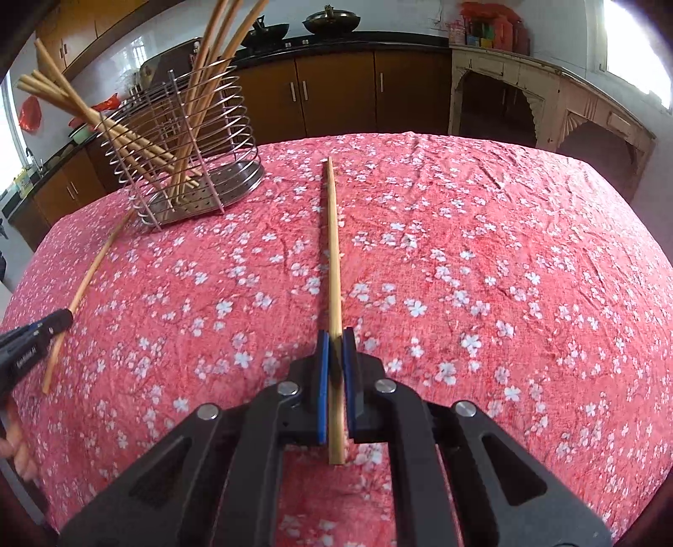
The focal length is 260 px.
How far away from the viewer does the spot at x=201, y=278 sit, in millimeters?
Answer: 166 mm.
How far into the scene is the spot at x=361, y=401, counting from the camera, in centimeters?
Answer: 7.5 cm.
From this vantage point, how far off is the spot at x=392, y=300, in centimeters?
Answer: 14.3 cm.
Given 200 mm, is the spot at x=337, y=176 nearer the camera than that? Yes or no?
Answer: No.
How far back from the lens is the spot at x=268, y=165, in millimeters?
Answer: 267 mm.
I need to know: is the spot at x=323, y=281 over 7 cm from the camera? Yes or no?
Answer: Yes.
